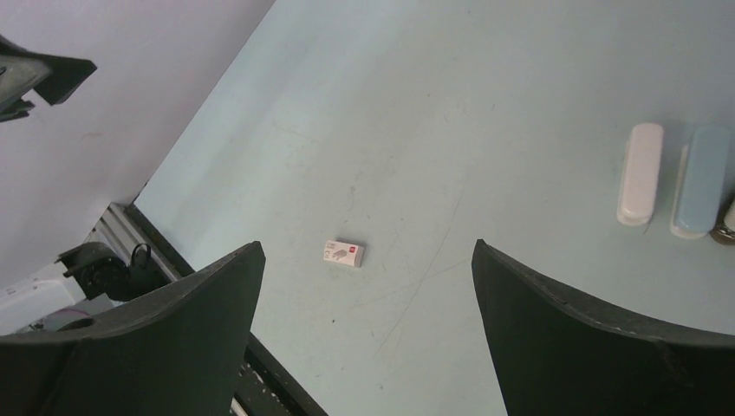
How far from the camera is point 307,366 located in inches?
19.95

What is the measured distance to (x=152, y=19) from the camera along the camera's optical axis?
78.2 centimetres

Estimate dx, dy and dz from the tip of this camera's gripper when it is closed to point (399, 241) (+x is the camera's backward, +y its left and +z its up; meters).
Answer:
(-0.364, -0.041, -0.029)

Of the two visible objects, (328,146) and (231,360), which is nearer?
(231,360)

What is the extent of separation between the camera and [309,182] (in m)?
0.62

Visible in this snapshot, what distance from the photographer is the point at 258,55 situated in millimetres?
829

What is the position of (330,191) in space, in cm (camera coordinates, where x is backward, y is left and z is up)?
(-59.7, 6.4, 2.6)

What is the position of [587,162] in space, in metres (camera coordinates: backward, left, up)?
(-0.442, -0.258, 0.054)

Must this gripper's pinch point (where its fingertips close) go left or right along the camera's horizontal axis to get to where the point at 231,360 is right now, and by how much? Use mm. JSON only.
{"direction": "left", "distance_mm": 42}

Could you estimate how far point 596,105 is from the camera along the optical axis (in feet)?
1.51

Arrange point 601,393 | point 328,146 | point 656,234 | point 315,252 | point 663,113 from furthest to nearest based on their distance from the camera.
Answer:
1. point 328,146
2. point 315,252
3. point 663,113
4. point 656,234
5. point 601,393

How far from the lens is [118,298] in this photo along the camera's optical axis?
23.52 inches

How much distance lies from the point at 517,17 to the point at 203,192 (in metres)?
0.64

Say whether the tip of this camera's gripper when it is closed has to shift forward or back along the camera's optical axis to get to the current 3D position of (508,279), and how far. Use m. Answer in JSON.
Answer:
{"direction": "back", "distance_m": 0.038}

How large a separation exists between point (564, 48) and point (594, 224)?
0.838ft

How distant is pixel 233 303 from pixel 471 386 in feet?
1.23

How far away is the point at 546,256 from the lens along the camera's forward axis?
1.394ft

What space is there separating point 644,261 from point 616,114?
180mm

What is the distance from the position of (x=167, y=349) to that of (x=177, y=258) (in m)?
0.70

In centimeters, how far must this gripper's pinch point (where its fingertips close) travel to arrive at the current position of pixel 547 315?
7.6

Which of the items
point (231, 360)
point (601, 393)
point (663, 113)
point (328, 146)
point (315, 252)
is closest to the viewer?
point (601, 393)

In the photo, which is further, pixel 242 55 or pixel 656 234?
pixel 242 55

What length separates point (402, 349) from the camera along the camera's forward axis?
1.506 feet

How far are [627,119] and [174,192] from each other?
2.612 ft

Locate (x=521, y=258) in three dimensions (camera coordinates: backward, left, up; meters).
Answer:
(-0.436, -0.176, -0.059)

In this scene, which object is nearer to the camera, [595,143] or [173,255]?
[595,143]

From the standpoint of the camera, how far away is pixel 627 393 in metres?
0.06
